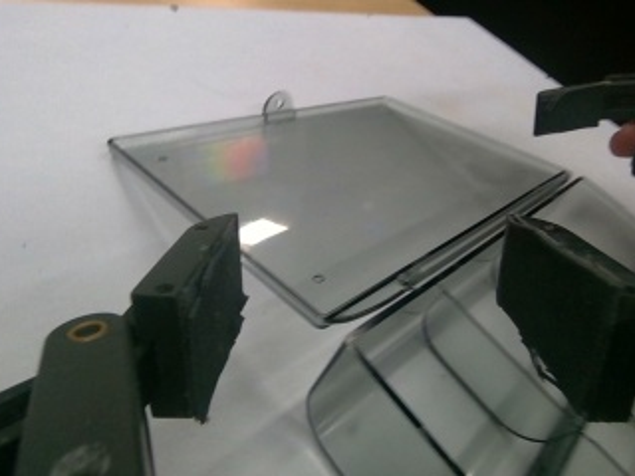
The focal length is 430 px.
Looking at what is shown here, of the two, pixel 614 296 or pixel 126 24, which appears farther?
pixel 126 24

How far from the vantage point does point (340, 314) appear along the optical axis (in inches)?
4.26

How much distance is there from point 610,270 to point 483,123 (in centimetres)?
28.2

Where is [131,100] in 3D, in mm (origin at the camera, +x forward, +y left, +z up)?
(204, 87, 65)

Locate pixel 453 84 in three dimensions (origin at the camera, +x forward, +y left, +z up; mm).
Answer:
(364, -116, 131)

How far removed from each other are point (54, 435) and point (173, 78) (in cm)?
21.6

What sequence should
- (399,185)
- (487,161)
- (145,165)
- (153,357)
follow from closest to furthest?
(153,357)
(145,165)
(399,185)
(487,161)

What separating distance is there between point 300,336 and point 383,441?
0.055 meters

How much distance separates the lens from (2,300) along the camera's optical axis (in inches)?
4.95

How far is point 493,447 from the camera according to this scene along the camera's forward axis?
0.480ft

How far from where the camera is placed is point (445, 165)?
0.267 meters

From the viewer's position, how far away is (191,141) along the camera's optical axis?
0.652 ft

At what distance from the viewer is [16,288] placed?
0.424ft

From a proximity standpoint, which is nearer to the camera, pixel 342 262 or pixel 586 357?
pixel 586 357

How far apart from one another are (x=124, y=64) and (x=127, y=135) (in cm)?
5.8

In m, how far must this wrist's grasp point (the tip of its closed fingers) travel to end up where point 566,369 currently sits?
0.052

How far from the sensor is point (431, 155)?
0.881 ft

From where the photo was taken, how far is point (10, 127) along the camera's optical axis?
168 millimetres

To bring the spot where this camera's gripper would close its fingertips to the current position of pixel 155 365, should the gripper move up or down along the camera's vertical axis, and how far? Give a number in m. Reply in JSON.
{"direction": "down", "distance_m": 0.017}

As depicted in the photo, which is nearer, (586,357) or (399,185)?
(586,357)

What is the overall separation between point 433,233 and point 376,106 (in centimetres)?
11.5

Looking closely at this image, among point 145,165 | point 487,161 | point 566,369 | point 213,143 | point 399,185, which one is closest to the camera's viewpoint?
point 566,369

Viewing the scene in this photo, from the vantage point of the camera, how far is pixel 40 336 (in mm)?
123

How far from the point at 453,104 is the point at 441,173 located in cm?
10.9

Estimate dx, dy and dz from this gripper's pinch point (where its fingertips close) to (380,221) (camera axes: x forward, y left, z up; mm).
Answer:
(96, -18, 10)

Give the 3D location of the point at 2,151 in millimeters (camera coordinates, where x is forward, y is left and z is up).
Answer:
(159, 115, 32)

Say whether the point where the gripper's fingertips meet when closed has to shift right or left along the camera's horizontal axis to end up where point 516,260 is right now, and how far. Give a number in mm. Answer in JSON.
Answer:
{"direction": "right", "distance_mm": 36}
